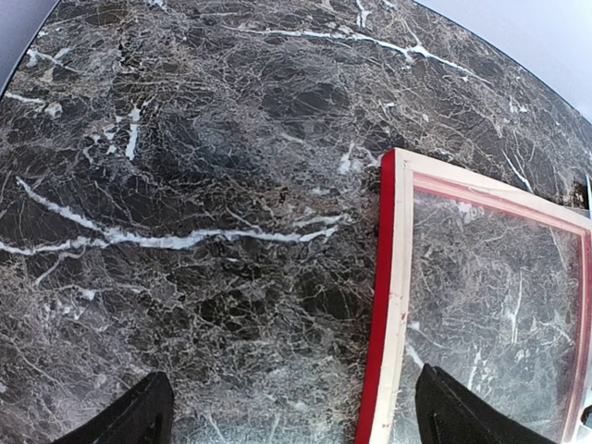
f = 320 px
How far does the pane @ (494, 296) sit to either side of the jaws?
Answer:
17.8 cm right, roughly.
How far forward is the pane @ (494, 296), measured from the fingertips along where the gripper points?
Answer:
12.6 cm ahead.
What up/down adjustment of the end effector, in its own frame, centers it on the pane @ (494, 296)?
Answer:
You'd move 6.7 cm down.
